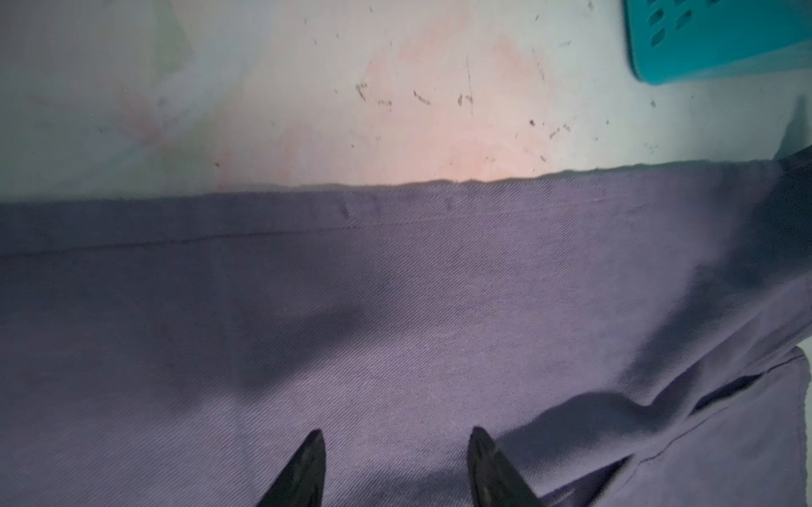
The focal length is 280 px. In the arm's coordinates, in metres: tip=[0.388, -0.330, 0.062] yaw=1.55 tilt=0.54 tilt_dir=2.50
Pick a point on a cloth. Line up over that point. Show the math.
Cloth: pixel (396, 307)
Going straight down, the gripper lands at: (361, 383)
Offset right in the image ≈ 0.017 m
Offset up in the image ≈ 0.033 m
Image right, in the arm's axes = (cos(yaw), sin(yaw)) = (cos(1.55), sin(1.55)) = (0.021, 1.000)
Image up, in the arm's axes = (-sin(yaw), cos(yaw)) = (-1.000, 0.021)
Move = offset right × image right + offset up × image up = 0.017 × (0.021, 1.000) + 0.033 × (-1.000, 0.021) = (-0.033, 0.018) m
Goal = tip + move = (0.388, -0.330) + (-0.033, 0.018) = (0.355, -0.312) m
Distance to move = √((-0.033)² + 0.018²) = 0.038 m
Lined up before the move (within 0.02 m)? 0.038 ≥ 0.02, so no
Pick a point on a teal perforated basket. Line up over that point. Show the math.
Teal perforated basket: pixel (703, 53)
Going straight down, the gripper lands at: (361, 383)
Offset right in the image ≈ 0.181 m
Offset up in the image ≈ 0.162 m
Image right, in the arm's axes = (cos(yaw), sin(yaw)) = (cos(1.55), sin(1.55)) = (0.021, 1.000)
Image up, in the arm's axes = (-sin(yaw), cos(yaw)) = (-1.000, 0.021)
Move = offset right × image right + offset up × image up = 0.181 × (0.021, 1.000) + 0.162 × (-1.000, 0.021) = (-0.158, 0.184) m
Goal = tip + move = (0.388, -0.330) + (-0.158, 0.184) = (0.230, -0.146) m
Distance to move = √((-0.158)² + 0.184²) = 0.243 m
Lined up before the move (within 0.02 m)? 0.243 ≥ 0.02, so no
